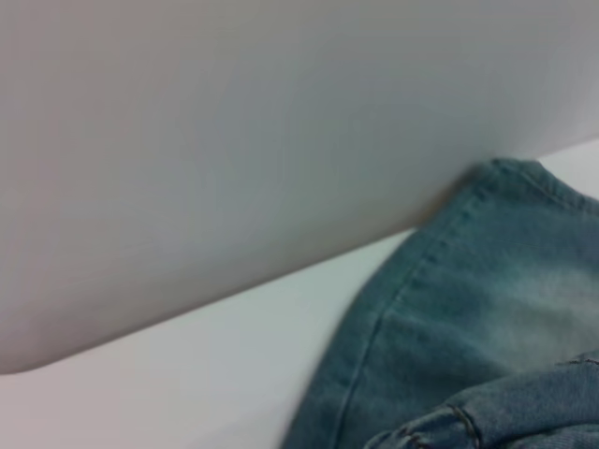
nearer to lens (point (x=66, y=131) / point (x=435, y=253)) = point (x=66, y=131)
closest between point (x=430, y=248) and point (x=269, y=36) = point (x=269, y=36)
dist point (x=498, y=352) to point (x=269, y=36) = 203 mm
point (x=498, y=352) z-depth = 311 mm
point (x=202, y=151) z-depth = 271 mm
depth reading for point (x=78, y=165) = 241 mm
